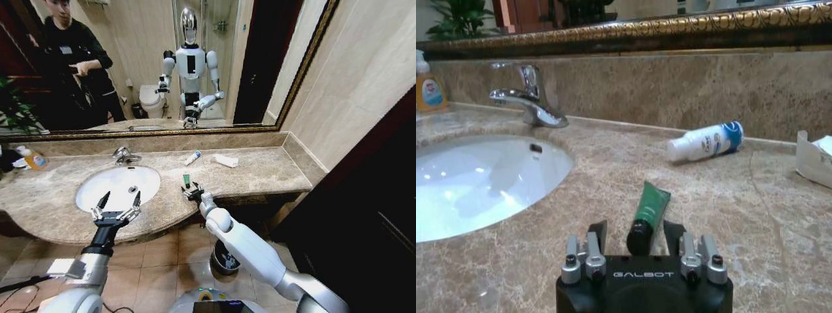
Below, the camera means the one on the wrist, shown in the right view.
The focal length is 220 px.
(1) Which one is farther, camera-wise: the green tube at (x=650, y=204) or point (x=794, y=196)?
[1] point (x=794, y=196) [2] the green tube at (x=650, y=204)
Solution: 1
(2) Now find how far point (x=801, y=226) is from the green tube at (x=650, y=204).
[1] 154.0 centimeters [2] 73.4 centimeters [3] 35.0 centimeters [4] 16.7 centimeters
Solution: 4
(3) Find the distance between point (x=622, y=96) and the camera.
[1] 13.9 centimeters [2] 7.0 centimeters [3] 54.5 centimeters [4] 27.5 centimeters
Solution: 3
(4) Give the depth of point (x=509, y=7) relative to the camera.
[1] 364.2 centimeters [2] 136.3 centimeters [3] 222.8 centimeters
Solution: 3
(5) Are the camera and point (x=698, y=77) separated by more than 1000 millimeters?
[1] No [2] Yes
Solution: 1
